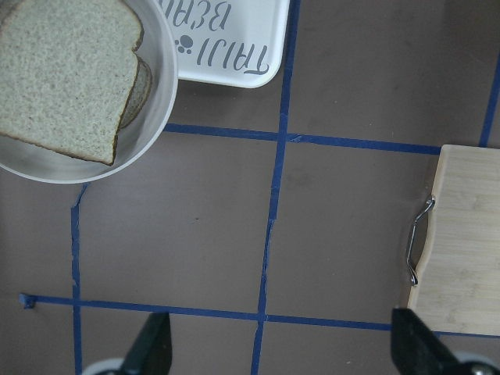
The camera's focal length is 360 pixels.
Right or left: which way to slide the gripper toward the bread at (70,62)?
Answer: That's left.
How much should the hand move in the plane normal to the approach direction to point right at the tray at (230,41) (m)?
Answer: The alignment correction needed for the tray at (230,41) in the tool frame is 0.036 m to the left and 0.191 m up.
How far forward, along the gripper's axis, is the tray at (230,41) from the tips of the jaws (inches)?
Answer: It's 10.3 in.
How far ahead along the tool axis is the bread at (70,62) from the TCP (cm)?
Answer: 10.6 cm along the approach axis.
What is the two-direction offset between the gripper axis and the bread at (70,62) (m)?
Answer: Move the gripper 0.137 m to the left and 0.133 m up.
